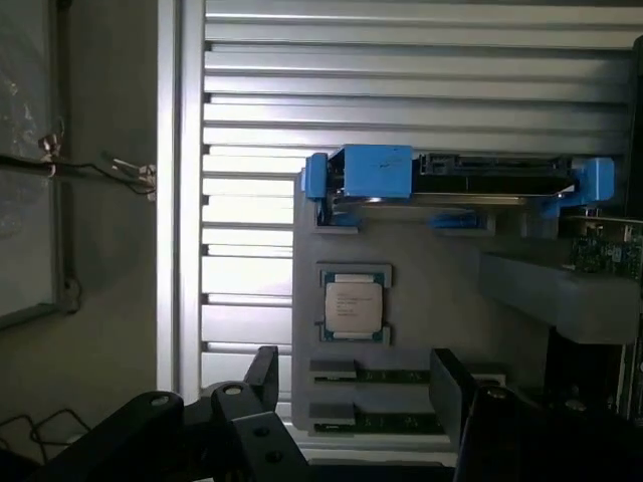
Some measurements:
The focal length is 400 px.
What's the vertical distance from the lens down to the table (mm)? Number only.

315

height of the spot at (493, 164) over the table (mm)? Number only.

156

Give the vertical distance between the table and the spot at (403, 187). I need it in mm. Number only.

163

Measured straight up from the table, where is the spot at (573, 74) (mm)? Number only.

0

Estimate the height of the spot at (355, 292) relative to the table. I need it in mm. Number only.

19

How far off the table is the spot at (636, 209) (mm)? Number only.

22

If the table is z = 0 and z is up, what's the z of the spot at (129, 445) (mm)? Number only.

240

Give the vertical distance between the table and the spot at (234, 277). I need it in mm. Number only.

0

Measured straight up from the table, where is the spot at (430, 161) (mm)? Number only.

155

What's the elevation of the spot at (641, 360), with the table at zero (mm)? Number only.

79

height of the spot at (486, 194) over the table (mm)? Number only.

156

